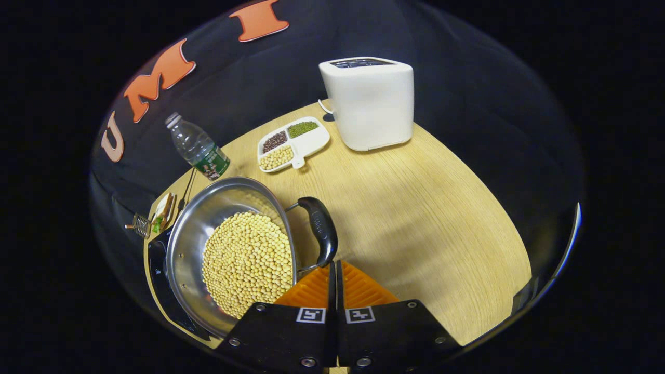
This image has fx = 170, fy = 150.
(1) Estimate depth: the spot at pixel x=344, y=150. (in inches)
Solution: 11.0 in
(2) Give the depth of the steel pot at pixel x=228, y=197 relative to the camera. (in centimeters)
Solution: 22.6 cm
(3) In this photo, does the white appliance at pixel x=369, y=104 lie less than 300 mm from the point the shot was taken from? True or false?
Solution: true
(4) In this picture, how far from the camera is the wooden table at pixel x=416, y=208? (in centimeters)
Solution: 18.6 cm
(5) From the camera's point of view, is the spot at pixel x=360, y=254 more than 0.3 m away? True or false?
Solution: false
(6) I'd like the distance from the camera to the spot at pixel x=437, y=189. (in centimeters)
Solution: 19.2 cm
